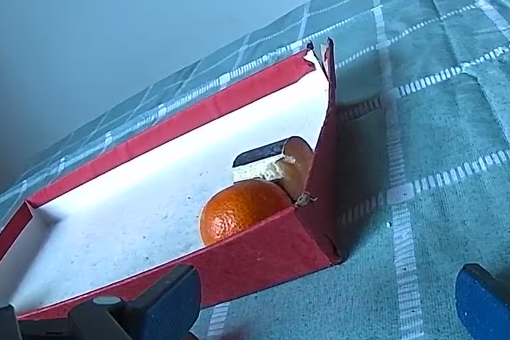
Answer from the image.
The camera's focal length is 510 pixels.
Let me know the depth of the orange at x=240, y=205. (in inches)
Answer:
approx. 8.3 in
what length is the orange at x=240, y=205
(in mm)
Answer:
approx. 40 mm
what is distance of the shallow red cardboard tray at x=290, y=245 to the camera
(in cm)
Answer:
approx. 20.4 cm
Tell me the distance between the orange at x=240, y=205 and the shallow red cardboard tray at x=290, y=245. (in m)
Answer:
approx. 0.027 m
